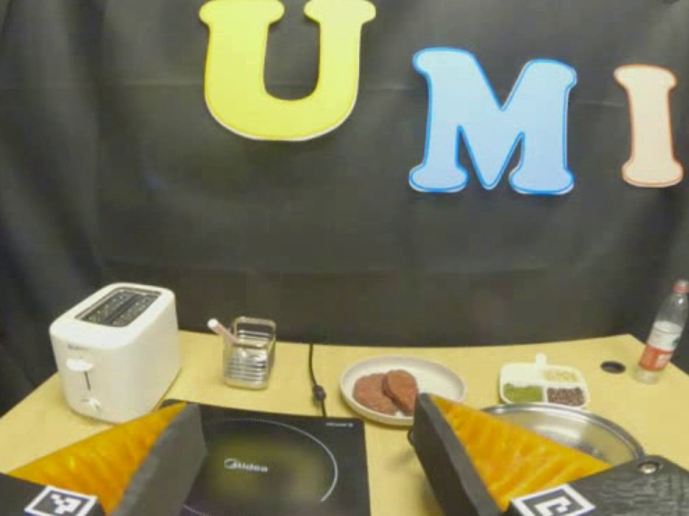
Which one's further back, the cooktop seen at (272, 498) or the pot seen at (578, 429)?
Answer:
The pot.
Which one's further back, pixel (297, 205) or pixel (308, 395)?
Answer:
Pixel (297, 205).
Which one's further back, pixel (81, 340) or pixel (49, 160)?
Answer:
Pixel (49, 160).
How far is pixel (461, 174) from me, looking through this camera? No need to be exact. Don't use digits.
Answer:
Ninety-one centimetres.
Depth to pixel (188, 362), please. No need to be exact. Don't use digits.
Answer:
Eighty-three centimetres.
How far away from the viewer does pixel (377, 383) sit? No need to be exact. Don't use digits.
Answer:
Eighty centimetres.
How far are the pot seen at (578, 429) and the cooktop seen at (272, 498) from each other? No need to be exact. Don't use digits.
Answer:
Forty-seven centimetres.
how far is it pixel (308, 395) to pixel (297, 205)
No need to be exact. Don't use digits.
Answer:
Forty-three centimetres.
